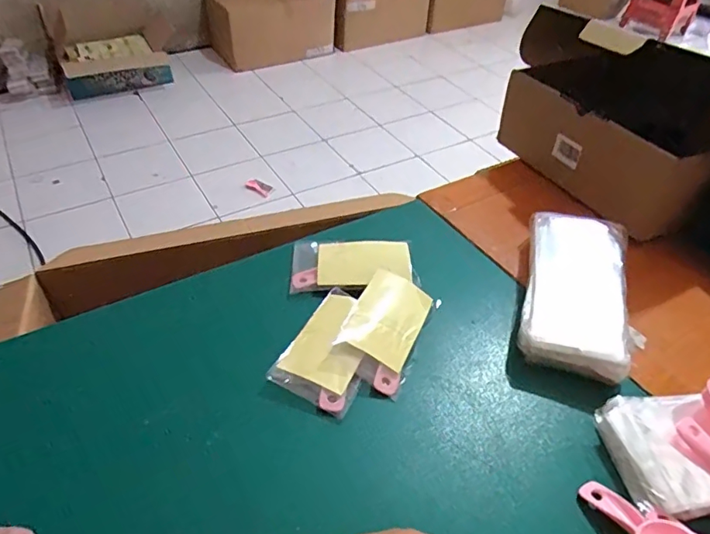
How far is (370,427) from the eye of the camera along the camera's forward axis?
0.39 m

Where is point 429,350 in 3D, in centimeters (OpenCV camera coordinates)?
(6.5, 7.3, 44.2)

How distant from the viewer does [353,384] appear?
409 millimetres

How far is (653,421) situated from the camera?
37.9 cm

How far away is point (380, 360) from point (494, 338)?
0.11 m

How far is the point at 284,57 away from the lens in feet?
8.93

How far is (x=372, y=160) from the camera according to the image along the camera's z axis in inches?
83.78

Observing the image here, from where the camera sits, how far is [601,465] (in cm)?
37.6

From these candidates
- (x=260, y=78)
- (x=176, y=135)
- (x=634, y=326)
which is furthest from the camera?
(x=260, y=78)

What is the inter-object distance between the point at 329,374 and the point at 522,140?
16.66 inches

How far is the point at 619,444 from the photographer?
37.0 cm

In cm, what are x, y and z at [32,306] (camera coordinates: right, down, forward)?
(-43.8, 5.4, 68.7)

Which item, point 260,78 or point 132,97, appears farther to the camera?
point 260,78

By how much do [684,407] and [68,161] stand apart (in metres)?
2.18

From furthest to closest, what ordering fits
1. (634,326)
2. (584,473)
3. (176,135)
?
(176,135) > (634,326) > (584,473)

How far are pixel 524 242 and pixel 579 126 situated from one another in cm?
15.8

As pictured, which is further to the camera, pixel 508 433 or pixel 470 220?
pixel 470 220

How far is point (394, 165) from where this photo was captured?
212.0 cm

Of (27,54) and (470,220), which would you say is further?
(27,54)

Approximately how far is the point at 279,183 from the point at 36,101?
4.199ft

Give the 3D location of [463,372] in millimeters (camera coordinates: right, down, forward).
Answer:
(91, 89, 427)

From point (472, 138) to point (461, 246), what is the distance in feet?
5.92

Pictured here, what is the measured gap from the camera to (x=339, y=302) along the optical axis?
461mm
